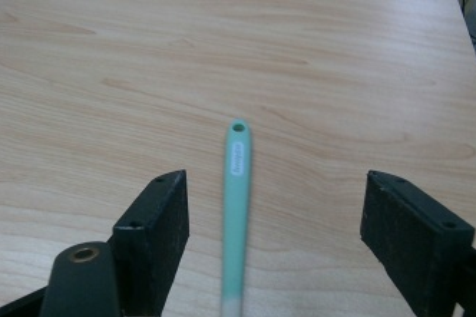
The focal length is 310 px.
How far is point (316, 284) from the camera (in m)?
0.145
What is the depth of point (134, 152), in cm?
18.5
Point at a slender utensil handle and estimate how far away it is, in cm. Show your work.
Position in the image: (237, 208)
Edges: (222, 231), (246, 232)
Size in the image = √((246 - 222)² + (232 - 231)²) = 24 px
Physical size ≈ 1.2 cm
Depth = focal length × physical size / size in the image = 310 × 1.2 / 24 = 15.5 cm
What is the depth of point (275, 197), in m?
0.171
